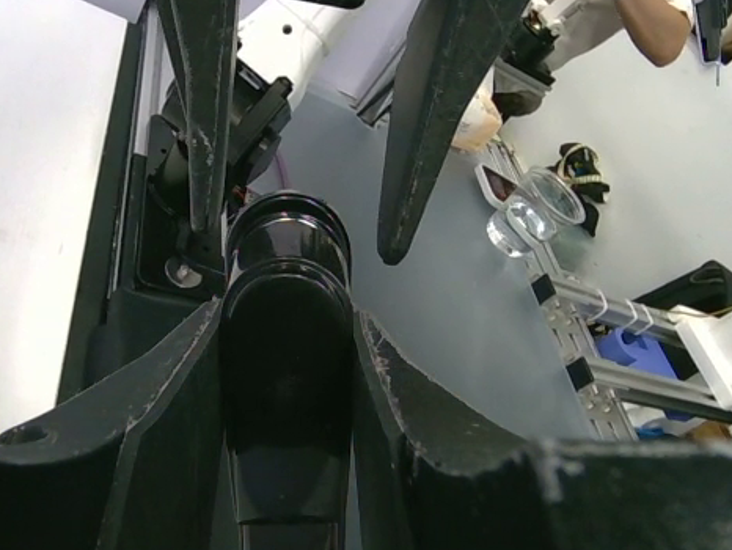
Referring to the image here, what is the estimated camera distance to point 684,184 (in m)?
2.294

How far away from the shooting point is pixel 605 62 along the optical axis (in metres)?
2.666

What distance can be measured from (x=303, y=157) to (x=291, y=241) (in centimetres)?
54.1

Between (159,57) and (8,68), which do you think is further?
(159,57)

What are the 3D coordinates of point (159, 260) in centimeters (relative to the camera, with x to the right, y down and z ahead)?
(-15.7, -1.1, 45.8)

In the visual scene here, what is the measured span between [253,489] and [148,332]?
1.046ft

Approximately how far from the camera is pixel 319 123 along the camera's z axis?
73.2 centimetres

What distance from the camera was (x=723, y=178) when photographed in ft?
7.201

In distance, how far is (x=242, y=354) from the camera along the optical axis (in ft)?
0.418

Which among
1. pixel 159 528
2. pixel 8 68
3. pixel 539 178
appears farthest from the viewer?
pixel 539 178

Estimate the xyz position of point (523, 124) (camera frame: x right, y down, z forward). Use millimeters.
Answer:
(734, -705, 2941)

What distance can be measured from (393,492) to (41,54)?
1.932 ft

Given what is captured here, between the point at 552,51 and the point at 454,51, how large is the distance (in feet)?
4.537

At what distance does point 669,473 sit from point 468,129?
86.9cm

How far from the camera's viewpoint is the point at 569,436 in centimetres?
66.4

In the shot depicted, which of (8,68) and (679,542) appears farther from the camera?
(8,68)

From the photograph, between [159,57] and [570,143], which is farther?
[570,143]

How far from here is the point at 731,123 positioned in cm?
221.9

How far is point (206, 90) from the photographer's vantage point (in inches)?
5.19

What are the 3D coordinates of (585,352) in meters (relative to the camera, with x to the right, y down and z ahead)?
(0.262, 0.093, 0.771)

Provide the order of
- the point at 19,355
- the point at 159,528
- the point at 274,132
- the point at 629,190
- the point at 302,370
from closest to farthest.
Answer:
the point at 159,528 → the point at 302,370 → the point at 19,355 → the point at 274,132 → the point at 629,190

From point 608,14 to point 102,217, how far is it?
50.52 inches

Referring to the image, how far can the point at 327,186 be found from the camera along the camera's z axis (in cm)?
66.5
